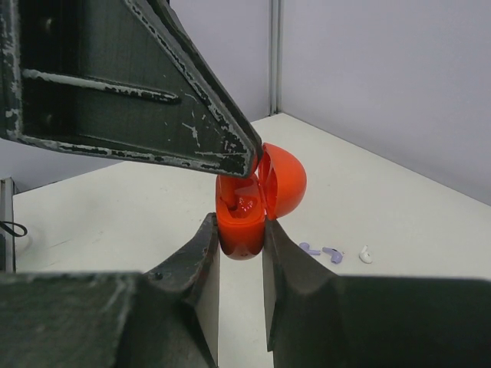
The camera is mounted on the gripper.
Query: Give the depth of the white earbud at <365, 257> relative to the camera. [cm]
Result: Approximately 42.4 cm.
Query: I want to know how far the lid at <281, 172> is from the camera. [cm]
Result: Approximately 12.2 cm.
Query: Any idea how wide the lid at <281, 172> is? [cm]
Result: Approximately 2.2 cm.
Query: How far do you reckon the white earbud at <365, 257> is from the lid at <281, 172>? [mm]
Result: Approximately 356 mm.
